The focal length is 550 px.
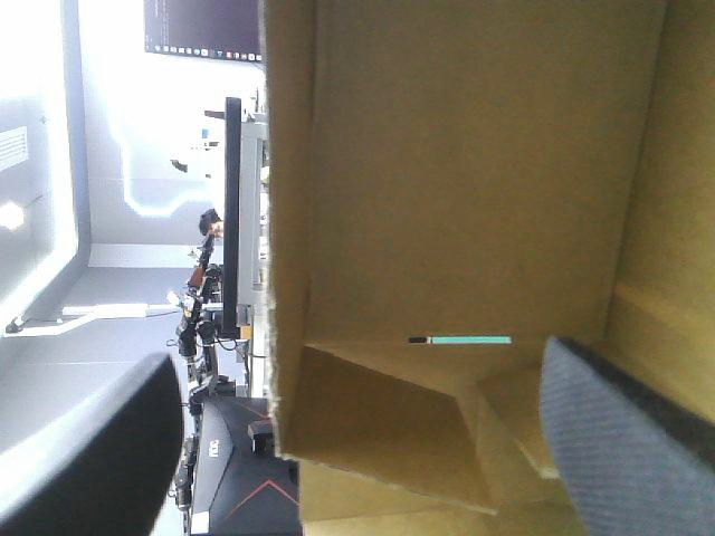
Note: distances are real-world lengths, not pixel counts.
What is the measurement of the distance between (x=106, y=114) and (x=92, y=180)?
0.585 m

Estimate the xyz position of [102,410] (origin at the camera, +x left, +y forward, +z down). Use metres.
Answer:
(0.041, 0.092, 0.028)

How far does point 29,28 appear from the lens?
3.986 m

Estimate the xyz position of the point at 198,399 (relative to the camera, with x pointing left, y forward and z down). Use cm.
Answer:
(56.7, 203.5, 58.2)

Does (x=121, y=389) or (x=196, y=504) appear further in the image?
(x=196, y=504)

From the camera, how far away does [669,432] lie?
7.9 cm

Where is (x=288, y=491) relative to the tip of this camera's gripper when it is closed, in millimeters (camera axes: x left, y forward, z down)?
(181, 1439, 674)

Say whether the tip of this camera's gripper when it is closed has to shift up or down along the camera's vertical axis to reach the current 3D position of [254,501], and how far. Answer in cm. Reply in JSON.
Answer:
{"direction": "down", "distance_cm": 67.4}

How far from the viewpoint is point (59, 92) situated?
438.4 centimetres

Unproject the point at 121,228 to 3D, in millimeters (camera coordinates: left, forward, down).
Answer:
(2069, 4962, -110)

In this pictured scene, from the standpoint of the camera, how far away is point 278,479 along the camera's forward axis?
158.2cm

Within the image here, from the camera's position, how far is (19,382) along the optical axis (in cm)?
356.3

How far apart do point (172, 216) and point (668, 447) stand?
518.4cm

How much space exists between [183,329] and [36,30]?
3.316 m

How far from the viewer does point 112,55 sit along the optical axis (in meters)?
4.593

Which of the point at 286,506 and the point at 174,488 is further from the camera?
the point at 174,488

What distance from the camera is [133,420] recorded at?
0.097 m

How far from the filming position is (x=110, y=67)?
4.616 m

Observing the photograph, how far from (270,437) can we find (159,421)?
5.404ft

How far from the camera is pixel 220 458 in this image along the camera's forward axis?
5.442ft

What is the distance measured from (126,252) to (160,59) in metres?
1.713

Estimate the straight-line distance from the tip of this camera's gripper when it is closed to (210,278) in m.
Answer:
1.978

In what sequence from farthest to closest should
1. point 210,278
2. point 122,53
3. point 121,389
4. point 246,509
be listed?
point 122,53, point 210,278, point 246,509, point 121,389

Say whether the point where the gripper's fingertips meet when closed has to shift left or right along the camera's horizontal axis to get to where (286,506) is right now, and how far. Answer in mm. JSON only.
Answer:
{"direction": "left", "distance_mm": 181}

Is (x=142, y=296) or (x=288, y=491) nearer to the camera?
(x=288, y=491)

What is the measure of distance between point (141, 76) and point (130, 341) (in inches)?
89.04

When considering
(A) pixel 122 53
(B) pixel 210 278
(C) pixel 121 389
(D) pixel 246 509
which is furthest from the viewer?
(A) pixel 122 53
